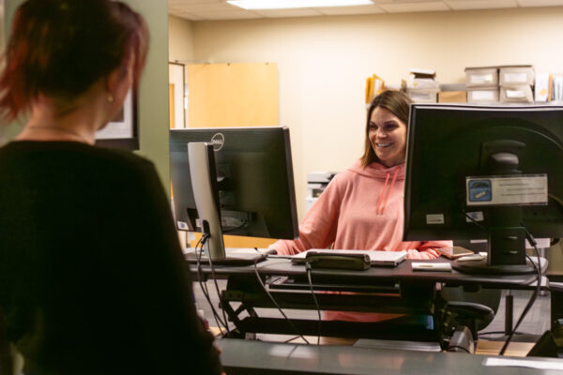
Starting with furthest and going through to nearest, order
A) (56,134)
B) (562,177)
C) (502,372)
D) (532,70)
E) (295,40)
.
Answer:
1. (295,40)
2. (532,70)
3. (562,177)
4. (502,372)
5. (56,134)

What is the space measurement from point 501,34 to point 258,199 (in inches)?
200

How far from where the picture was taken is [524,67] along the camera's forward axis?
5.83 metres

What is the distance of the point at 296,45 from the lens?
22.9ft

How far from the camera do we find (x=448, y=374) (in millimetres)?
1478

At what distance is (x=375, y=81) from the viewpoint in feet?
20.2

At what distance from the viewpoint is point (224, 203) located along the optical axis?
2088 mm

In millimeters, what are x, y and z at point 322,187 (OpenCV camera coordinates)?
(380, -4, 6219)

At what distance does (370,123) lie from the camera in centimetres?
264

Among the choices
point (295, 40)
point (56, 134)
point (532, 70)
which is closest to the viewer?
point (56, 134)

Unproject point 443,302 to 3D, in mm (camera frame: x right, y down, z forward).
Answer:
(444, 315, 1834)

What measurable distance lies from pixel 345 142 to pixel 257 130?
16.2 feet

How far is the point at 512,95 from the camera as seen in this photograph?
19.1ft

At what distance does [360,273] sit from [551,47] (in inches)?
205

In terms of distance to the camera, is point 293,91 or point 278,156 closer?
point 278,156

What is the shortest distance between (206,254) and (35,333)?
1205 mm

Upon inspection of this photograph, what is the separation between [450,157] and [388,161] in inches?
30.5

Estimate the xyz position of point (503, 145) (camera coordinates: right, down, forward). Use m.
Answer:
(0.61, -0.11, 1.84)

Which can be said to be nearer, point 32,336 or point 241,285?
point 32,336

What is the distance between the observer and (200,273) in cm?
198

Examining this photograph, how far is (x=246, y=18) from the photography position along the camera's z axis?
7.06 meters

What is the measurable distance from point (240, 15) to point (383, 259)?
213 inches
